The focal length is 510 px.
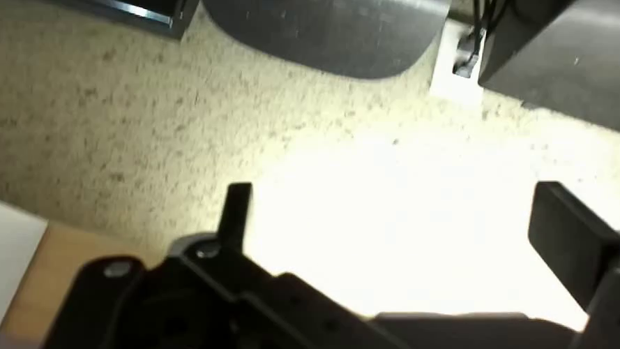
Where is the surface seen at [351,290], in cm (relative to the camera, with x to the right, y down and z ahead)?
(4.9, 13.6, 61.3)

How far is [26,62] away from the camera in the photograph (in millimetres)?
616

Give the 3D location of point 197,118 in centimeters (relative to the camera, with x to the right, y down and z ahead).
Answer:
(-13.9, -7.0, 62.9)

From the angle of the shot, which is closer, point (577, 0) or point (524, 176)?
point (577, 0)

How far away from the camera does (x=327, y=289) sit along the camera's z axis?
0.609m

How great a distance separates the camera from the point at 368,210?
0.638 m

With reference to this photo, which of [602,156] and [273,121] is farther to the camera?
[602,156]

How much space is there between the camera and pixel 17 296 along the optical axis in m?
0.305

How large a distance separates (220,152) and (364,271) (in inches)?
8.87

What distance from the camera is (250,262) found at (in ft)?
0.370

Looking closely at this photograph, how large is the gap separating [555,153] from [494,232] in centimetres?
14.4

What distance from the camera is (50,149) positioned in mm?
597

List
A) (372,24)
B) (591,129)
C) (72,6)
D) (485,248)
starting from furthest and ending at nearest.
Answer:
1. (591,129)
2. (485,248)
3. (72,6)
4. (372,24)

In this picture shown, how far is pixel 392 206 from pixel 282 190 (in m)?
0.140

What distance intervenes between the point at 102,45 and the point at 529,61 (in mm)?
505

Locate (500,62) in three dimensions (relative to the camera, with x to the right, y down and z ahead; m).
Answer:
(0.215, -0.127, 0.578)

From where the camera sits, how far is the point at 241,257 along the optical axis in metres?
0.115

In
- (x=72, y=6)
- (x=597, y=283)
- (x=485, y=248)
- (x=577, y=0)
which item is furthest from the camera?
(x=485, y=248)

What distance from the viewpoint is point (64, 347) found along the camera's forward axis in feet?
0.281

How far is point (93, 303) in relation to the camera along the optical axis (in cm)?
9.6

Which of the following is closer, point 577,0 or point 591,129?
point 577,0

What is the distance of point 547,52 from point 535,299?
0.307 metres

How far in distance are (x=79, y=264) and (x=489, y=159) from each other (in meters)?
0.530
